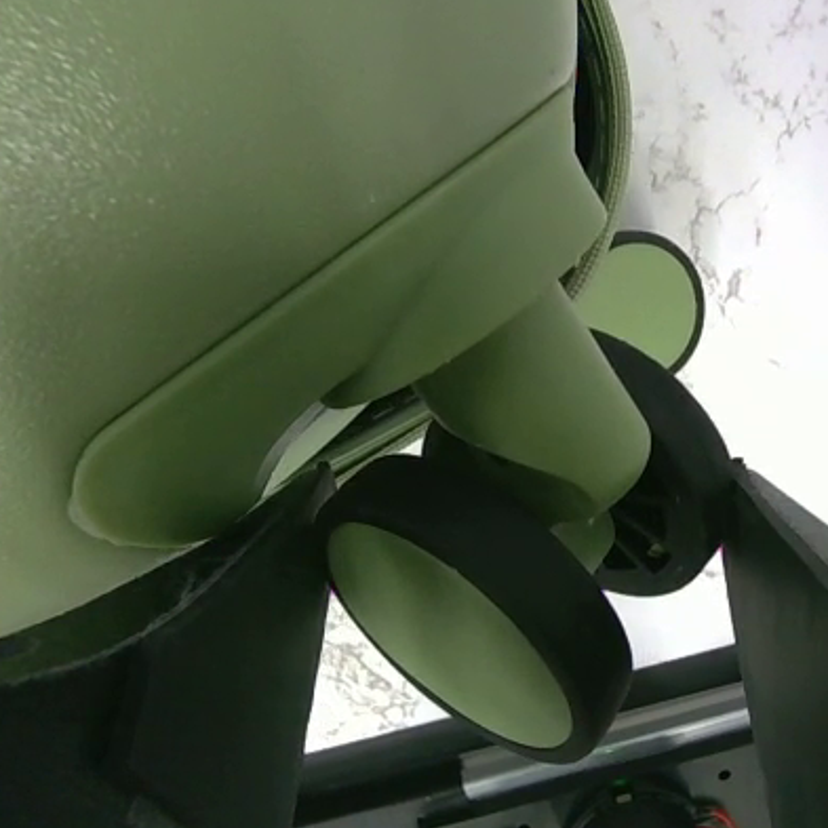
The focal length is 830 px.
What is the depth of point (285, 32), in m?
0.069
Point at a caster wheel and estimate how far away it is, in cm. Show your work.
Position in the image: (449, 576)
Edge pixels: (351, 478), (606, 733)
Apparent size = sqrt((606 - 351)**2 + (733 - 478)**2) = 361 px
True size ~ 5.1 cm
Distance = focal length * true size / apparent size = 830 * 5.1 / 361 = 11.7 cm
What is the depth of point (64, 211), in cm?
7.1
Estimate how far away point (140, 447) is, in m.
0.084
